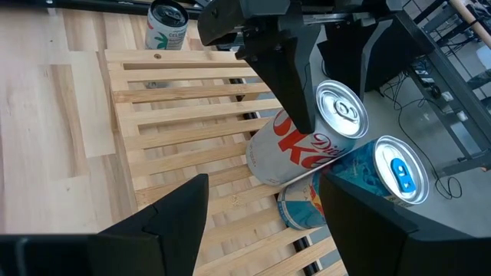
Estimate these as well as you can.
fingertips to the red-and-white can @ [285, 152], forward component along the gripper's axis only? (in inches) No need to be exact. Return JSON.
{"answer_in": 4}
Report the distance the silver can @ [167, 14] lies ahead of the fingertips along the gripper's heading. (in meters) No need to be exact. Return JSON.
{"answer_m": 0.31}
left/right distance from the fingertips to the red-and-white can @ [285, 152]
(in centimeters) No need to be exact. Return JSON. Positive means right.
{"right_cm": 3}
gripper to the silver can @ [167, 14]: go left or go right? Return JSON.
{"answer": "left"}
